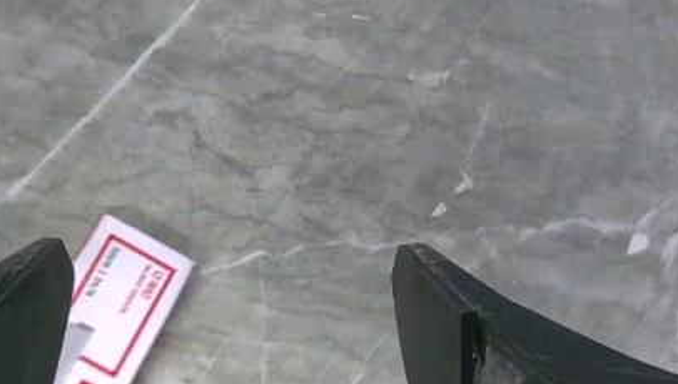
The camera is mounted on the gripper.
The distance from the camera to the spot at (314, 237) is 11.0 inches.
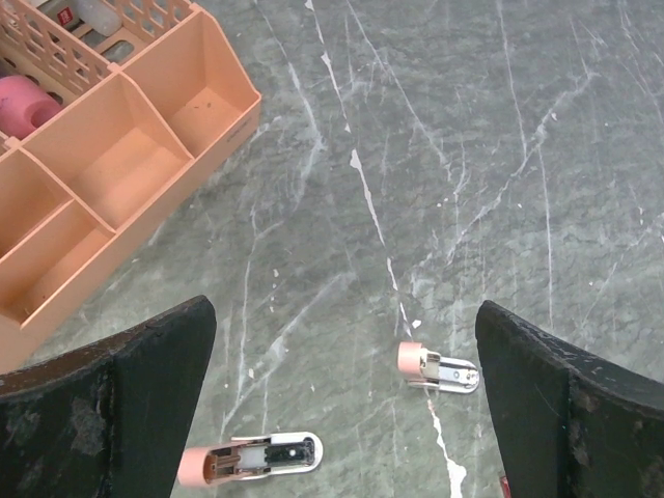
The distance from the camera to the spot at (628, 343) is 16.8 inches.
